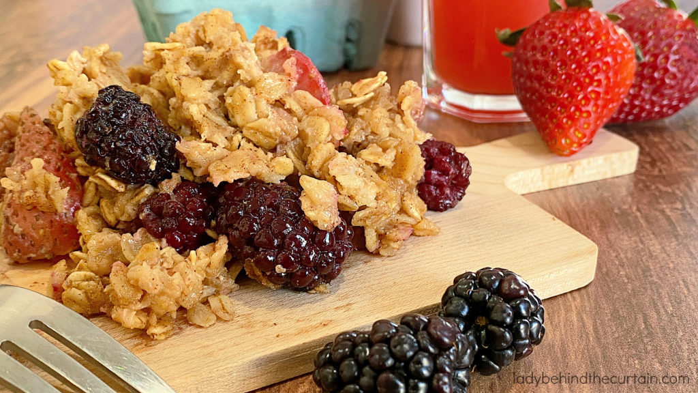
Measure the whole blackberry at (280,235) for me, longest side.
0.026 m
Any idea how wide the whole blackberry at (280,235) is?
0.018 m
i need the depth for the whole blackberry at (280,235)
0.168 m
